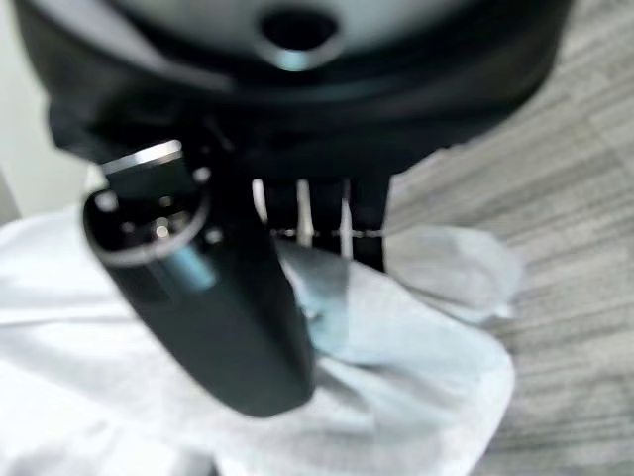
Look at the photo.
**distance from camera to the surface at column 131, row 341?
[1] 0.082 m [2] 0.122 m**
[2] 0.122 m

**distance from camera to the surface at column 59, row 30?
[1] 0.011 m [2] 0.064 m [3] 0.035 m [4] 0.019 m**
[3] 0.035 m

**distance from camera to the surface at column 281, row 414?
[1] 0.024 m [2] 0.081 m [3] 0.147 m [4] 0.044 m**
[2] 0.081 m

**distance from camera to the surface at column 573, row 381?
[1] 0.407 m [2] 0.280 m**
[1] 0.407 m

